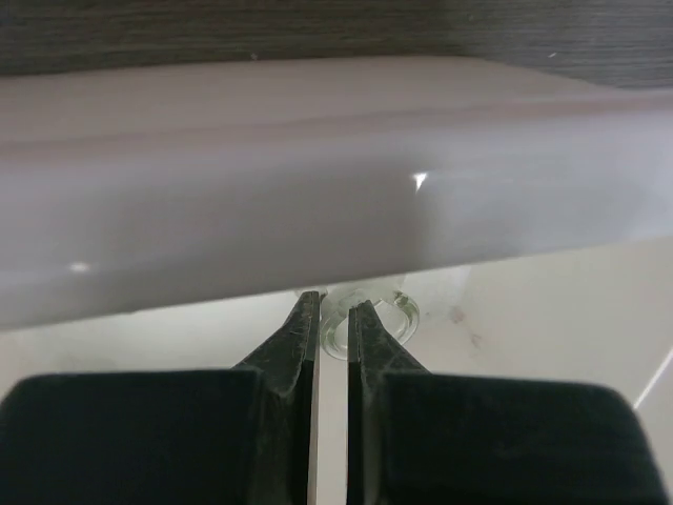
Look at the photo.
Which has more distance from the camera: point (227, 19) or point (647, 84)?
Point (647, 84)
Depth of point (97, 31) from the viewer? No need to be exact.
165 mm
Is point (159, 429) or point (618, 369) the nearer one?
Point (159, 429)
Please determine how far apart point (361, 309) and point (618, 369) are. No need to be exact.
127 mm
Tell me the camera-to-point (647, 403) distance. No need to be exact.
163 mm
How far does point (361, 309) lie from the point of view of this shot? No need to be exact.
124 mm
